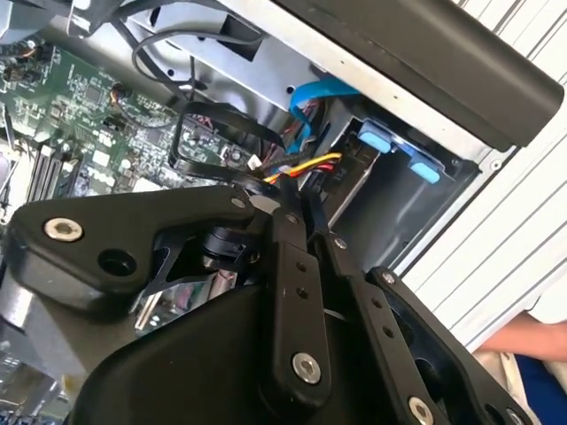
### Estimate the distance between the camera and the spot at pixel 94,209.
7.7cm.

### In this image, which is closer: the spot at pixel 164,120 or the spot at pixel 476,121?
The spot at pixel 476,121.

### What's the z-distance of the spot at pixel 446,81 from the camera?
15.0cm.

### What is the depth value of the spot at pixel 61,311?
6.4cm.

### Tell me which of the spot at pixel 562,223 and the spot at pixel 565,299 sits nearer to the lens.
The spot at pixel 562,223.

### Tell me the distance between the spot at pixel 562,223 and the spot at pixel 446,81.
33.2cm.

